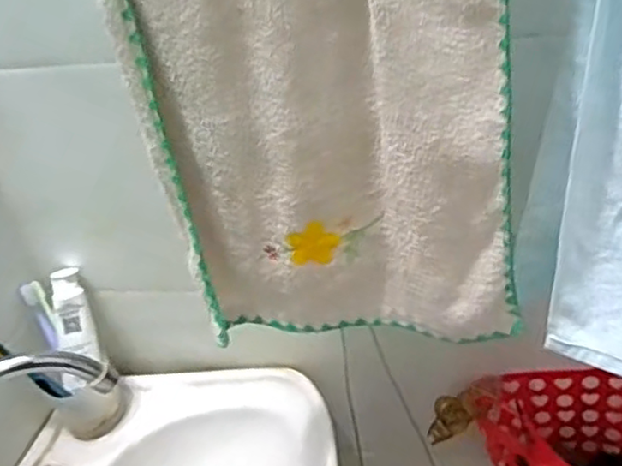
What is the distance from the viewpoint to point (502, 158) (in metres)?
0.427

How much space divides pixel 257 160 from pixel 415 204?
12.2cm

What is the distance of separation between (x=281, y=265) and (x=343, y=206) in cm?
8.0

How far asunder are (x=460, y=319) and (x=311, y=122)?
8.09 inches

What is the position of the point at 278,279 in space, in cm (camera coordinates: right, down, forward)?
(-2.5, 3.5, 55.1)

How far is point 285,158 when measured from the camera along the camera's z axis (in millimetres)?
464

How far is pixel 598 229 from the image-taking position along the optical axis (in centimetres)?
45.3

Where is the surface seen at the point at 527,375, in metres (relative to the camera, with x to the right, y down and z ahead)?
(0.265, 0.167, 0.787)

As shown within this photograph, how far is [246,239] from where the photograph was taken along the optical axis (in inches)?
20.98

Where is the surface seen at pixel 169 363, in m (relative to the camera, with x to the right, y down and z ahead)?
(-0.186, 0.166, 0.905)

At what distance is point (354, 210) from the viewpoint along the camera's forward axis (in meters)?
0.501

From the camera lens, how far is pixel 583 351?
505 millimetres

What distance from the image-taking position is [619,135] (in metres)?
0.406

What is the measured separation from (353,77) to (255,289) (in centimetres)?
22.0

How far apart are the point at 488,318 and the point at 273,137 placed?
0.228 meters

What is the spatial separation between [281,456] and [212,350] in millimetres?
163

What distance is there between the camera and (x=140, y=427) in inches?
32.78

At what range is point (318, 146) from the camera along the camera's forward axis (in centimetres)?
45.7
